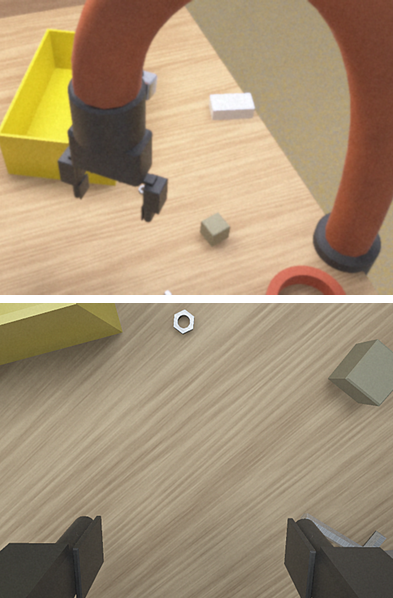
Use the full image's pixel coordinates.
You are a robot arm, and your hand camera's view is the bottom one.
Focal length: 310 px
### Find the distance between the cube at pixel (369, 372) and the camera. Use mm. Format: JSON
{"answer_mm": 190}

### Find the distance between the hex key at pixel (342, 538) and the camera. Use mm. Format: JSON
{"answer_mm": 238}

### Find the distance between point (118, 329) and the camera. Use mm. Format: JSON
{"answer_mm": 201}

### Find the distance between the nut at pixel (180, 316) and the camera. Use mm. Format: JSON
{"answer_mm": 203}

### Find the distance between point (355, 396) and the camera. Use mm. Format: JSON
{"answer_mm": 210}

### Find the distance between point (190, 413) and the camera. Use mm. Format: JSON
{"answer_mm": 224}

